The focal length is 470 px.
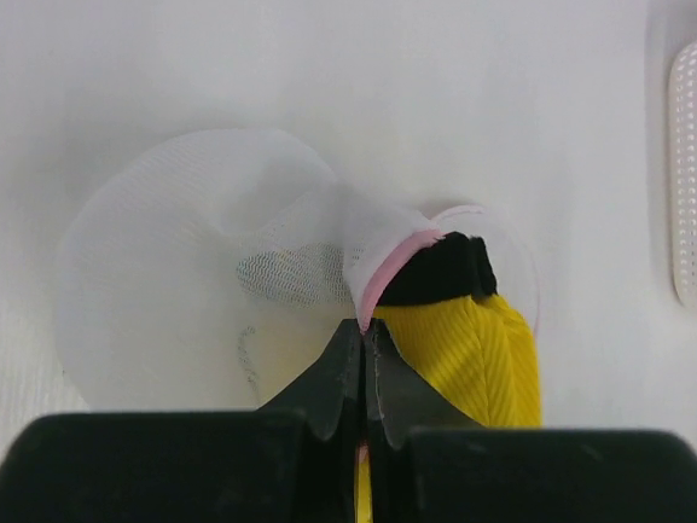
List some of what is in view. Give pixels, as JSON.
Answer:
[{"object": "mesh laundry bag", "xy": [185, 271]}]

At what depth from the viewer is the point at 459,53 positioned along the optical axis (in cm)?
36.2

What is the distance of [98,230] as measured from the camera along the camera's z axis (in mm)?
240

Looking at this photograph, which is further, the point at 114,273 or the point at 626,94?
the point at 626,94

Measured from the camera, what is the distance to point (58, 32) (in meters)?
0.234

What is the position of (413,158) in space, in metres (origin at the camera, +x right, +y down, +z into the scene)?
(0.047, -0.074, 0.341)

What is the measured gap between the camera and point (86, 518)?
0.030m

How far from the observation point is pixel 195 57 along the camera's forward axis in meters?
0.266

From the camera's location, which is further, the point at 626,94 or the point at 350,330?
the point at 626,94

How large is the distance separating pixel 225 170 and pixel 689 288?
1.690 feet

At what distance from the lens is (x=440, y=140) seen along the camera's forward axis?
353 mm

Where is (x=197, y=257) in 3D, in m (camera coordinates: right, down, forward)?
(-0.079, -0.002, 0.249)

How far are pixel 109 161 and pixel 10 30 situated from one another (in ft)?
0.228

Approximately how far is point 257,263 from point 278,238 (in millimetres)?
17

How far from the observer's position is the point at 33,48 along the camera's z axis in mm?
230

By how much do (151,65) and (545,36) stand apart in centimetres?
33.2

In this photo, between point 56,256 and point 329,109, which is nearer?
point 56,256

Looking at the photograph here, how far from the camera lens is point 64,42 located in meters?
0.236
